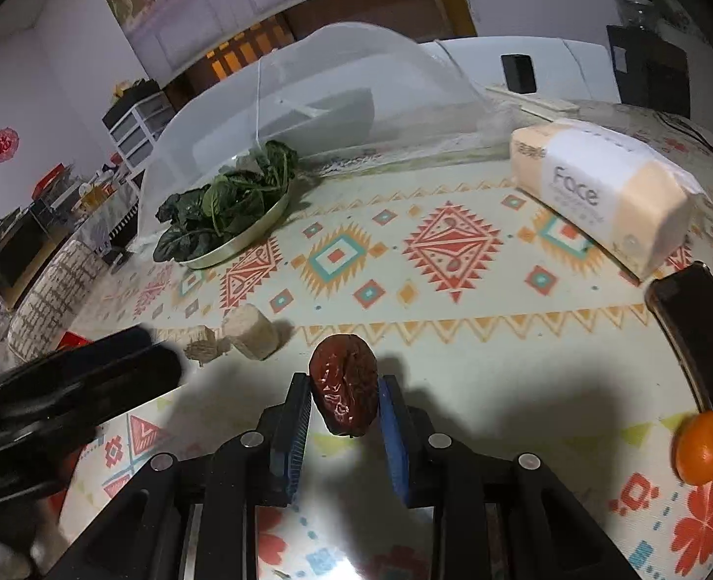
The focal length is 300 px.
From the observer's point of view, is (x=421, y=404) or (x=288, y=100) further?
(x=288, y=100)

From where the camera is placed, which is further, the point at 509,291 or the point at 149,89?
the point at 149,89

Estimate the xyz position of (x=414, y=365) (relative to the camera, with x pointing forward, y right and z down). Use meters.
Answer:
(0.153, 0.031, 0.039)

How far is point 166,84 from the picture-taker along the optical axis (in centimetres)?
108.1

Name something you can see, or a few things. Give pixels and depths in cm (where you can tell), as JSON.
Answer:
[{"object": "wrinkled dark red date", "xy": [343, 388], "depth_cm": 10.7}, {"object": "clear mesh food cover", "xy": [321, 93]}, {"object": "dark phone-like slab", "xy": [695, 319]}, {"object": "patterned bench", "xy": [444, 309], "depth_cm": 17.1}]

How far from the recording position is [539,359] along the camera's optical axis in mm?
129

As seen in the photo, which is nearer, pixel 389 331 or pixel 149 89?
pixel 389 331

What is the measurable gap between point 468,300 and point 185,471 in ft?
0.530

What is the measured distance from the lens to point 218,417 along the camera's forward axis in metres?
0.168

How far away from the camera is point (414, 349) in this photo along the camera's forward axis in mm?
160

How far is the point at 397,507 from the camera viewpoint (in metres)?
0.105

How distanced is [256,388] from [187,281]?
0.675 feet

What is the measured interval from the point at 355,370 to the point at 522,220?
0.571ft

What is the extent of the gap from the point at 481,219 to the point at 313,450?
7.74 inches

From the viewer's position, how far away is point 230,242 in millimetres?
285

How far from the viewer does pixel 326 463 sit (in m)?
0.129

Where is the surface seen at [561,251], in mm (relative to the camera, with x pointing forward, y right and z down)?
(168, 138, -27)

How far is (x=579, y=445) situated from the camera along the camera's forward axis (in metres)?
0.093
